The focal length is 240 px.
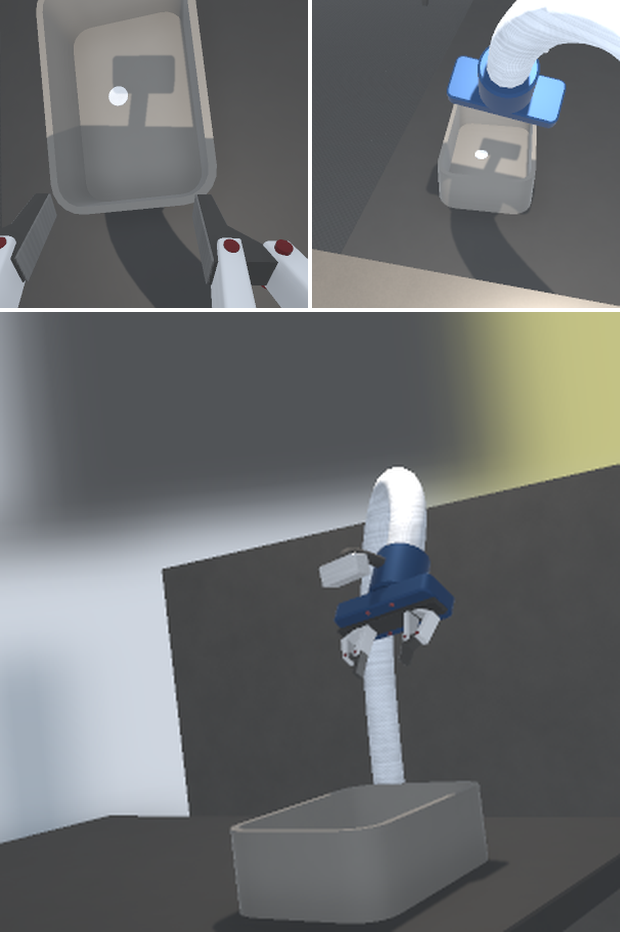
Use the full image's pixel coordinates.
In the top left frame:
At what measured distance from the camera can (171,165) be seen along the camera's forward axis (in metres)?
0.290

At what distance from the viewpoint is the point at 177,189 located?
0.935 feet

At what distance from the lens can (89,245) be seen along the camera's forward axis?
0.954 ft

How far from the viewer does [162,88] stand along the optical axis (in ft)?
0.994

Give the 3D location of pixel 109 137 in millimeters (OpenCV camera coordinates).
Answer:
(-56, -20, 302)

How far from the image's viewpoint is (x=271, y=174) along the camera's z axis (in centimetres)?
27.9

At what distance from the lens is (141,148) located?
296 mm

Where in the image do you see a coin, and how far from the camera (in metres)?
(118, 95), 0.306 metres

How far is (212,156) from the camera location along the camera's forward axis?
0.215 meters

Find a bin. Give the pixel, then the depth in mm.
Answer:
[139,56], 311 mm

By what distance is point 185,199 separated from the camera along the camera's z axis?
21.3 centimetres
